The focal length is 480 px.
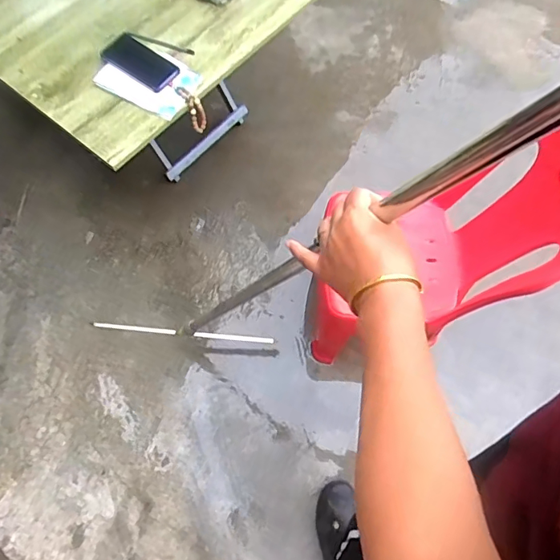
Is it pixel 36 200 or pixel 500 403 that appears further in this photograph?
pixel 36 200

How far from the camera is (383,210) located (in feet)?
1.430

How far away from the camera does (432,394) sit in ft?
1.167

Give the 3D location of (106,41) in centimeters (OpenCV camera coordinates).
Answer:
(-38.1, -52.3, 106.1)

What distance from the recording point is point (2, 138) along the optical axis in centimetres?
155.9

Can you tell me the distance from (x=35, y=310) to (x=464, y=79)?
170.0 cm

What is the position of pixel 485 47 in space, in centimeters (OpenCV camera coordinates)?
(82.6, -93.2, 194.2)

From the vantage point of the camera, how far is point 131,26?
1.078 m

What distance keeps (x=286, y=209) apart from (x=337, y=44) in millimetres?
851

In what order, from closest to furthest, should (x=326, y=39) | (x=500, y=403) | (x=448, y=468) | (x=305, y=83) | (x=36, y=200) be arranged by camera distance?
(x=448, y=468), (x=500, y=403), (x=36, y=200), (x=305, y=83), (x=326, y=39)

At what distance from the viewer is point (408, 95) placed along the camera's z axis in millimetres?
1783

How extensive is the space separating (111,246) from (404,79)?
1.207 m

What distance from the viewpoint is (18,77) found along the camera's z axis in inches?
39.88

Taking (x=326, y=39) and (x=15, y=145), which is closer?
(x=15, y=145)

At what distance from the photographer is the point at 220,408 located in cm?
127.7

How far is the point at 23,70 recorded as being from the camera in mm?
1022

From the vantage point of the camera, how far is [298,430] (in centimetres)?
127.9

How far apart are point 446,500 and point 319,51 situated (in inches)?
76.29

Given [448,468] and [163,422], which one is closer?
[448,468]

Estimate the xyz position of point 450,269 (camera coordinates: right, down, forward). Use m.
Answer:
(0.398, -0.025, 1.129)

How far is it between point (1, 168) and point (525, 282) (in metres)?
1.537

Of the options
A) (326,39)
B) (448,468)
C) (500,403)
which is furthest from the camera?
(326,39)

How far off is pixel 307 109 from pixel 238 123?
275 millimetres
